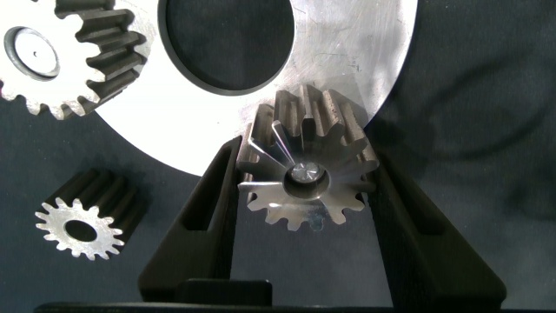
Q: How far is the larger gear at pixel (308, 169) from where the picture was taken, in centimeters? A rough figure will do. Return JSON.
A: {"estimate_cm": 10}
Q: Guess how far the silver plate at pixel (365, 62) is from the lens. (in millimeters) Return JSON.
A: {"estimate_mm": 107}
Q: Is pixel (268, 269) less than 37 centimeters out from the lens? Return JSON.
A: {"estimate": true}
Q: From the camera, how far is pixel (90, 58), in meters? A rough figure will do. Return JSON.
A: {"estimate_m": 0.09}
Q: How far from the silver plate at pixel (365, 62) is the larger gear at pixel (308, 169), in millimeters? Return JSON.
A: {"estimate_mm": 47}
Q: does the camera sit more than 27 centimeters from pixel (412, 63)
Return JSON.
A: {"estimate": false}
